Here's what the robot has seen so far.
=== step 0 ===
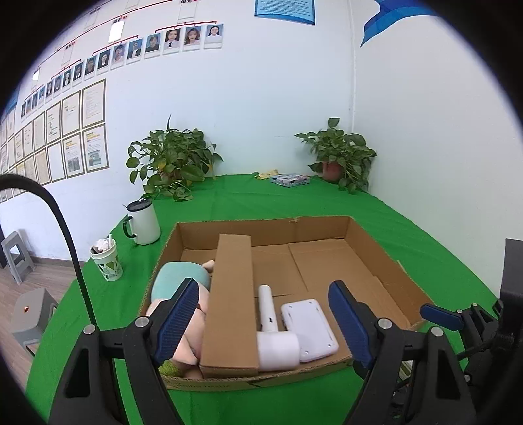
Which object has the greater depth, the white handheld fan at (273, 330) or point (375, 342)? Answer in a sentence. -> Between the white handheld fan at (273, 330) and point (375, 342), the greater distance from the camera belongs to the white handheld fan at (273, 330).
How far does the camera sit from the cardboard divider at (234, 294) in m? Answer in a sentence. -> Relative to the camera, the cardboard divider at (234, 294) sits at a depth of 0.260m.
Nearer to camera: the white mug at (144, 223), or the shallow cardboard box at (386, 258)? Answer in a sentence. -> When the white mug at (144, 223) and the shallow cardboard box at (386, 258) are compared by distance to the camera, the closer is the shallow cardboard box.
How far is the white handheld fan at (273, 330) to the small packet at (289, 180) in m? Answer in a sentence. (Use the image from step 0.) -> As the crow flies, the white handheld fan at (273, 330) to the small packet at (289, 180) is 0.853m.
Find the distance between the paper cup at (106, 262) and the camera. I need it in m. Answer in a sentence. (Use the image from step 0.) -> The z-distance from the camera to the paper cup at (106, 262) is 0.337m.
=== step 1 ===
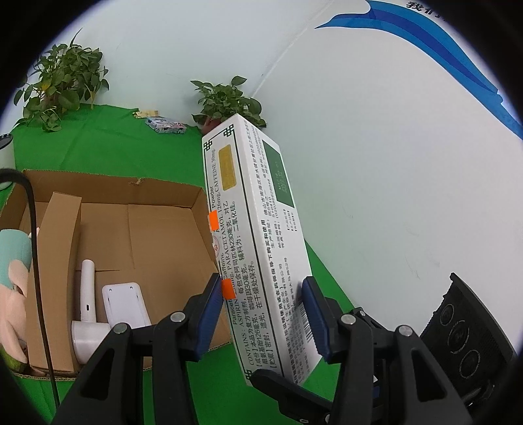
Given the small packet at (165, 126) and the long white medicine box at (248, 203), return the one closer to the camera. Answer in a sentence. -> Between the long white medicine box at (248, 203) and the small packet at (165, 126), the nearer to the camera turns out to be the long white medicine box.
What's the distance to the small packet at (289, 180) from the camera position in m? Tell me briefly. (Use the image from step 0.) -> The small packet at (289, 180) is at a depth of 1.008m.
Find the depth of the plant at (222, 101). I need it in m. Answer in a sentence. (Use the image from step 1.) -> Seen from the camera, the plant at (222, 101) lies at a depth of 0.860m.
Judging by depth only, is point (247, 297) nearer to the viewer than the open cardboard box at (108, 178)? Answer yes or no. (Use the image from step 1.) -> Yes
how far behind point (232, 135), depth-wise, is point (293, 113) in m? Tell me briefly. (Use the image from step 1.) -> Along the depth axis, point (293, 113) lies beyond point (232, 135) by 0.732m.
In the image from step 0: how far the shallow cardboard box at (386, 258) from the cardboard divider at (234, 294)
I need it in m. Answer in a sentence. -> The distance from the shallow cardboard box at (386, 258) to the cardboard divider at (234, 294) is 0.324m.
